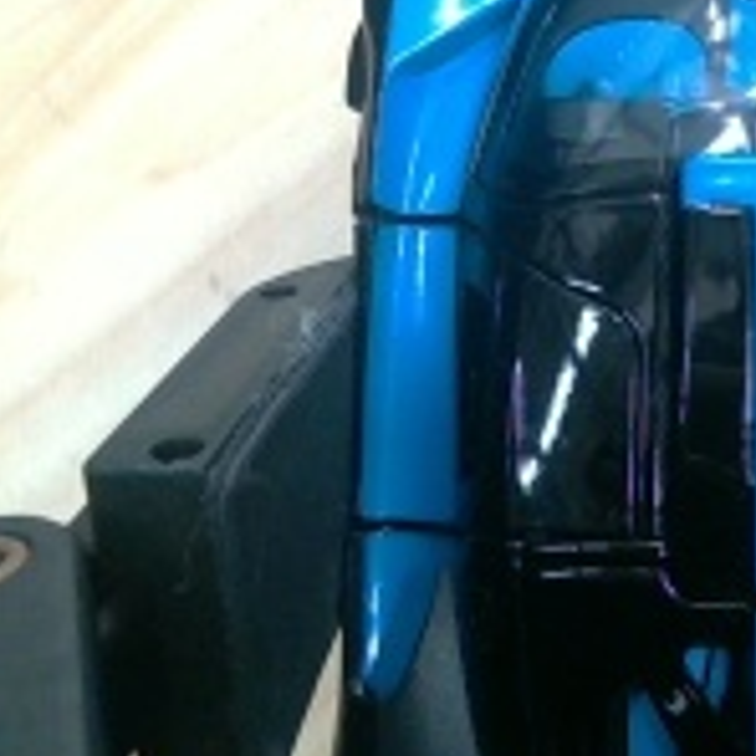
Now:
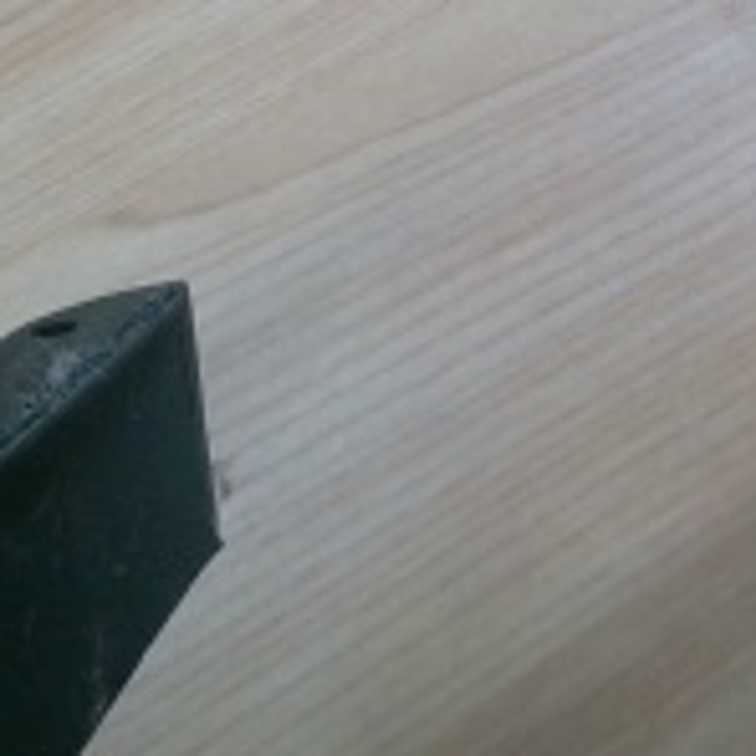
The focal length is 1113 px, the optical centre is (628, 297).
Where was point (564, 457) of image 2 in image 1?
hidden
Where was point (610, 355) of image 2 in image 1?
hidden
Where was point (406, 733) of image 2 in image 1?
hidden
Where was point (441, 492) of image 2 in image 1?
hidden
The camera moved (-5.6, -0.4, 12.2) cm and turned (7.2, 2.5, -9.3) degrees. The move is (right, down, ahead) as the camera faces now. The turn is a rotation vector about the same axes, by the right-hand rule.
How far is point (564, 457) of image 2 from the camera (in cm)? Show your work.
In image 1: hidden, so can't triangulate
Depth ~ 14.1 cm
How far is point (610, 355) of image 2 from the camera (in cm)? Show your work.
In image 1: hidden, so can't triangulate
Depth ~ 14.6 cm
